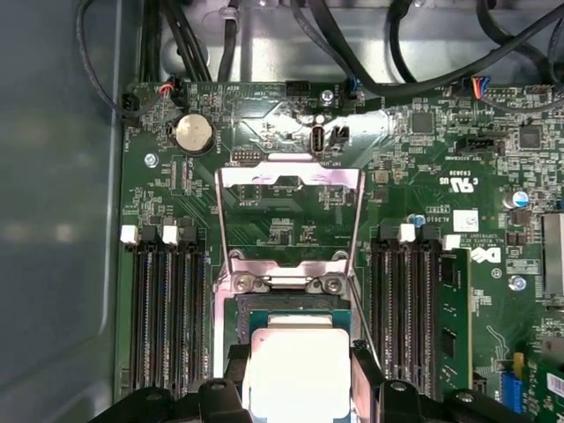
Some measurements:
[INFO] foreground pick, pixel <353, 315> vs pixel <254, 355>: pixel <254, 355>
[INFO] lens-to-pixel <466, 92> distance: 0.189 meters
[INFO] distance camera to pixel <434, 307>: 0.176 meters
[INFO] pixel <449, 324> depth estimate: 0.164 meters
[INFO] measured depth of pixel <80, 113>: 0.156 meters
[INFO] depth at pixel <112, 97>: 0.181 meters
